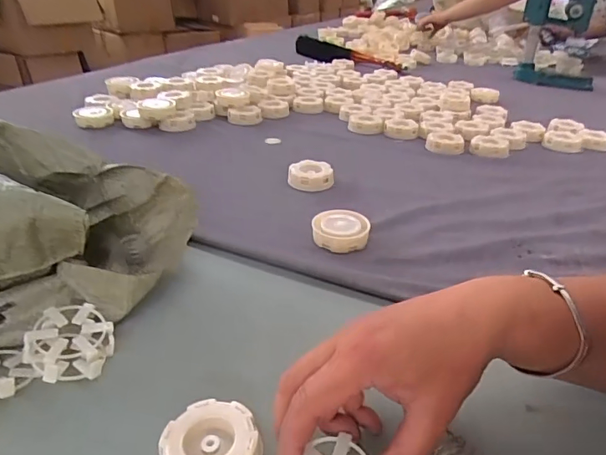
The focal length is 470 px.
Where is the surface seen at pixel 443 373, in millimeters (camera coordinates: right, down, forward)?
(81, 84, 267)

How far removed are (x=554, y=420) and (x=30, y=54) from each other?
2271mm

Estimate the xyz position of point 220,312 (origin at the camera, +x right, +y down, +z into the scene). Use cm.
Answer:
(-7.6, 7.8, 44.0)

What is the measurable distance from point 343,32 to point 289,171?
1091mm

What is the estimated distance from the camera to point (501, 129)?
0.806 meters

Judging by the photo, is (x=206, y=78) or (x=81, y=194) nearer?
(x=81, y=194)

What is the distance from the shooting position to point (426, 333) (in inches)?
10.69

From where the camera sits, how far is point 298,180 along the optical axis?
0.630 metres

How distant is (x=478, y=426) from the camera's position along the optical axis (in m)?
0.327

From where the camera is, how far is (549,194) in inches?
24.49

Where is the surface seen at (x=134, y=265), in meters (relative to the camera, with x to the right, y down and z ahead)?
(-0.163, 0.037, 0.470)

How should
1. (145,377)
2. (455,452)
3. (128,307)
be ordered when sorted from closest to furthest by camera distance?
(455,452) < (145,377) < (128,307)

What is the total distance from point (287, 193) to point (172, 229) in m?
0.183

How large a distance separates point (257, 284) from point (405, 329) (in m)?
0.226

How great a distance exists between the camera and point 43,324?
0.379 metres

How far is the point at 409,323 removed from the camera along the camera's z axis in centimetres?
27.6

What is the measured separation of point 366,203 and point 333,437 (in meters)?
0.345

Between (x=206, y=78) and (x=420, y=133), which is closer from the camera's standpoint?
(x=420, y=133)

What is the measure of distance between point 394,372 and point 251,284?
23.3 cm

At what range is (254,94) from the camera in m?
0.884

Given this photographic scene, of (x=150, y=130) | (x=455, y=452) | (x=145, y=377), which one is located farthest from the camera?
(x=150, y=130)

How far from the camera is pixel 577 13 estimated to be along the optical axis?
41.19 inches

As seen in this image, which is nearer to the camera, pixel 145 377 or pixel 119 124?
pixel 145 377
